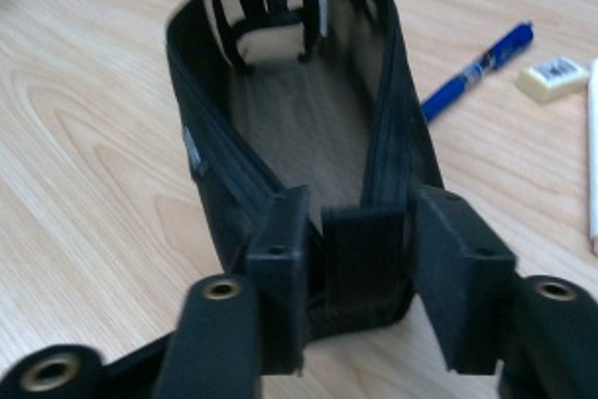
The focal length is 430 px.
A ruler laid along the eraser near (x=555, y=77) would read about 37 millimetres.
